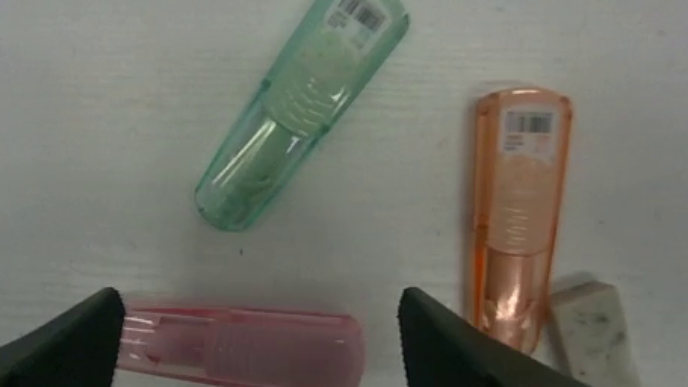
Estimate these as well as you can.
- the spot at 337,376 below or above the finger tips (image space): below
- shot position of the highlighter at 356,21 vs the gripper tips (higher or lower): higher
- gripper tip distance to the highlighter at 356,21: 9 centimeters
